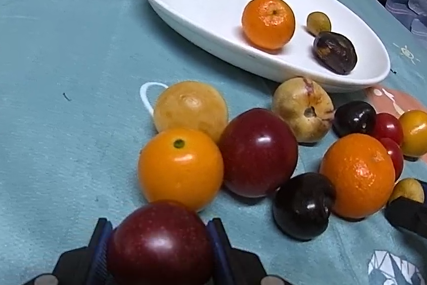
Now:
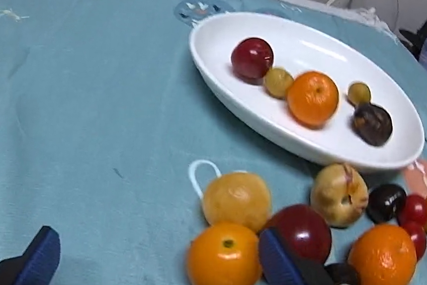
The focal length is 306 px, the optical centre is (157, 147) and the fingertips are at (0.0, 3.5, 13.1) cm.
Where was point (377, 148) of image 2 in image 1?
[342, 75]
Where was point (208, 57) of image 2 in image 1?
out of view
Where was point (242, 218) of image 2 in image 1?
[195, 124]
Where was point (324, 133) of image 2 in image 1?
[283, 56]
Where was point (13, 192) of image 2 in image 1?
out of view
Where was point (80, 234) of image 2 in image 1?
[28, 159]
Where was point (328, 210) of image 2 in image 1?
[291, 123]
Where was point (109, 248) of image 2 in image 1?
[58, 171]
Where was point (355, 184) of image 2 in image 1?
[317, 95]
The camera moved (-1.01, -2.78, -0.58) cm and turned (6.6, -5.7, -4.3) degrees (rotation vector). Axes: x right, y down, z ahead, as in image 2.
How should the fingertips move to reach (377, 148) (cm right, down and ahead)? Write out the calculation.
Same point in image 1: (342, 75)
Lens distortion: too large to triangulate
Estimated depth ≈ 22.6 cm
Right of the camera ≈ 20.0 cm
Down from the camera ≈ 0.2 cm
Offset = (right, down, depth) − fingertips = (20.0, 0.2, 22.6) − (0.0, 3.5, 13.1) = (20.0, -3.3, 9.5) cm
If I closed now, would that point be between the fingertips? no
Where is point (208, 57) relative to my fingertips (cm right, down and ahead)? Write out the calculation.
Same point in image 1: out of view, so can't triangulate
Estimated depth ≈ 27.3 cm
Right of the camera ≈ 4.7 cm
Down from the camera ≈ -8.3 cm
Offset = (right, down, depth) − fingertips = (4.7, -8.3, 27.3) − (0.0, 3.5, 13.1) = (4.7, -11.8, 14.2) cm
If I closed now, would that point be between the fingertips? no
